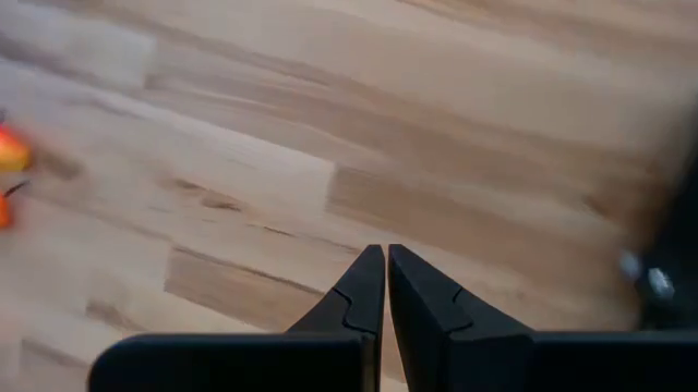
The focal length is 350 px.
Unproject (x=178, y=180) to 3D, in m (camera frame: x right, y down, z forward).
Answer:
(-0.127, -0.011, 0.251)

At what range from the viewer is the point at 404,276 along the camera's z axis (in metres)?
0.081

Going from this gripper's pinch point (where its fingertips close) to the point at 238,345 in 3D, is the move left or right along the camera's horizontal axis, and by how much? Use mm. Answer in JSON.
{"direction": "left", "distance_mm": 22}

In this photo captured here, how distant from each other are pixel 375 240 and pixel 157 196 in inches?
6.38

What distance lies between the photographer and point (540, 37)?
199 millimetres

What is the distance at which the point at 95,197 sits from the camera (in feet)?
0.869

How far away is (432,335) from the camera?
6.3 cm

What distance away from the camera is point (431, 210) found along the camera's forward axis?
8.84 inches

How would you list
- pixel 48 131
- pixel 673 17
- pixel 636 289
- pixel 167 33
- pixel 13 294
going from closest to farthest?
pixel 673 17
pixel 636 289
pixel 167 33
pixel 48 131
pixel 13 294

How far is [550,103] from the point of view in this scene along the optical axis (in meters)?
0.204

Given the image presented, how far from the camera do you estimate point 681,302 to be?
0.190 meters

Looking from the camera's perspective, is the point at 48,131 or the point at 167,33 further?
the point at 48,131

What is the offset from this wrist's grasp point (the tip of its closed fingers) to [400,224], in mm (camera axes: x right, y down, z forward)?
(19, 0, 120)

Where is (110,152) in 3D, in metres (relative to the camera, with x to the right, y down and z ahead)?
(-0.180, -0.031, 0.257)

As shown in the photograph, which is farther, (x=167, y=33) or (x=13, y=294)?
(x=13, y=294)

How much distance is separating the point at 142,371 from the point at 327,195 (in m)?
0.201

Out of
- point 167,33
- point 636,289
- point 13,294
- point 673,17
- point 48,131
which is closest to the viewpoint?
point 673,17

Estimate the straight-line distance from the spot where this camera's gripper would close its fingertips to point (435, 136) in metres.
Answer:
0.127

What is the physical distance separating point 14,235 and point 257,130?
0.230 meters

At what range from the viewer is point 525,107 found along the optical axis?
0.206 m

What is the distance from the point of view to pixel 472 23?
204 mm

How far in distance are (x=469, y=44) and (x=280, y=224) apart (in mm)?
165

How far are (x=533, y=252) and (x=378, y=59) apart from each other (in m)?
0.153

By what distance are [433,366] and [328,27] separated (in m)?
0.207

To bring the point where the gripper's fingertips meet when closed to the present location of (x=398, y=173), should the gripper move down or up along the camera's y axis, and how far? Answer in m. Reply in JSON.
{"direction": "up", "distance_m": 0.033}

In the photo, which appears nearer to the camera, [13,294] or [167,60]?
[167,60]

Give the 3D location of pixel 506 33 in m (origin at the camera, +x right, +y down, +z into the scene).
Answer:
(0.087, -0.094, 0.202)
